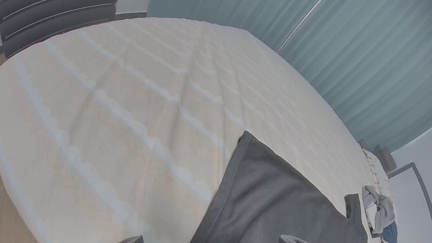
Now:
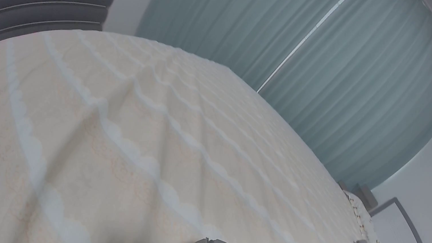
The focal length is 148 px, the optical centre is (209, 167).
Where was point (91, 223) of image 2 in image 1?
[203, 119]
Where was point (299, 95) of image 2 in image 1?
[317, 55]
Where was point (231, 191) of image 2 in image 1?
[258, 117]
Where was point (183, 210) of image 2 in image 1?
[237, 120]
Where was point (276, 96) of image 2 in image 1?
[294, 57]
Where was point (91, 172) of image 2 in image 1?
[196, 101]
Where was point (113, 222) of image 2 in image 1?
[211, 119]
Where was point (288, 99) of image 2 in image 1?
[306, 59]
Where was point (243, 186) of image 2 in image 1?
[264, 116]
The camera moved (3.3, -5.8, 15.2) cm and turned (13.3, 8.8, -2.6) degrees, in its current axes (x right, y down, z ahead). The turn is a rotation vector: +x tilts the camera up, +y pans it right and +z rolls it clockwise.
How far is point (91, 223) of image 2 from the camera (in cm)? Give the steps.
In image 1: (203, 119)
Lens distortion: too large to triangulate
Estimated depth ~ 7.5 cm
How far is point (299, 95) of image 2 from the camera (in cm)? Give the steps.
In image 1: (317, 55)
Lens distortion: too large to triangulate
Estimated depth ~ 110.0 cm
